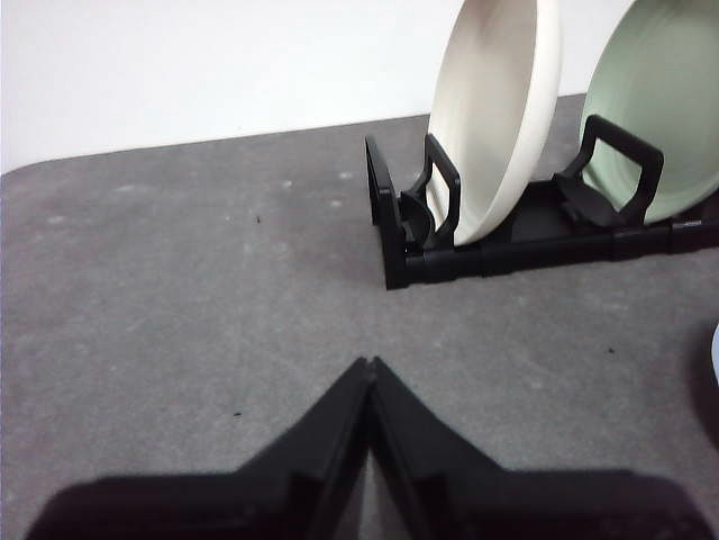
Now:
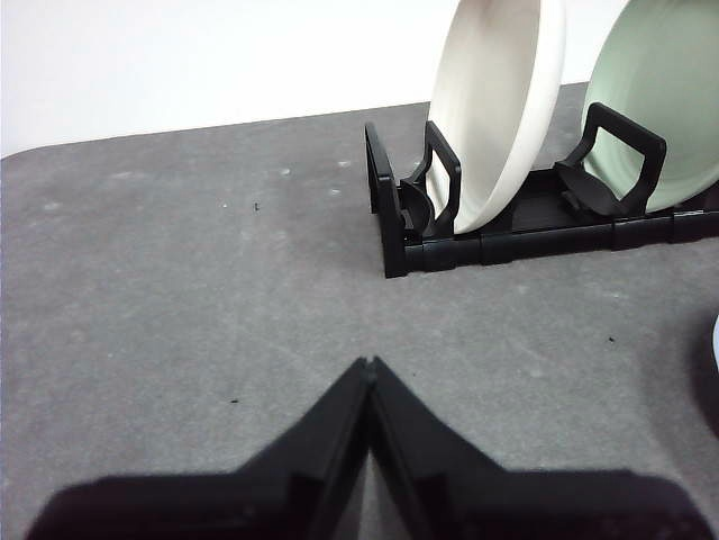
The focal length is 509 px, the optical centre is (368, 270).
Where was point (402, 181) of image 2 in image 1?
[403, 193]
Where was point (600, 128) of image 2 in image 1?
[598, 140]
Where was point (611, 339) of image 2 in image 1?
[611, 350]
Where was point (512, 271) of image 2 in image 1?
[512, 283]
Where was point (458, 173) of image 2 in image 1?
[458, 185]
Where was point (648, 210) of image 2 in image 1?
[647, 221]
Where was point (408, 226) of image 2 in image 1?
[409, 238]
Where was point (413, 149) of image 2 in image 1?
[413, 161]
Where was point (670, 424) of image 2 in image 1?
[670, 435]
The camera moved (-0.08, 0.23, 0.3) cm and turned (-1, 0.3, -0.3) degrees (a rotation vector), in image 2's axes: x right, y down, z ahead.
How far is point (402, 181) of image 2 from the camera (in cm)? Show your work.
In image 1: (403, 193)
Lens distortion: small
Without the rotation = (403, 193) rotated by (1, -0.3, 0.3) degrees = (401, 184)
Parallax in y = 184 - 181 = 3 px, too small to triangulate
Depth ≈ 44.6 cm
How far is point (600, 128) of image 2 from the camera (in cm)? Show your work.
In image 1: (598, 140)
Lens distortion: small
Without the rotation = (598, 140) rotated by (1, -0.3, 0.3) degrees = (597, 132)
Parallax in y = 132 - 128 = 4 px, too small to triangulate
Depth ≈ 43.6 cm
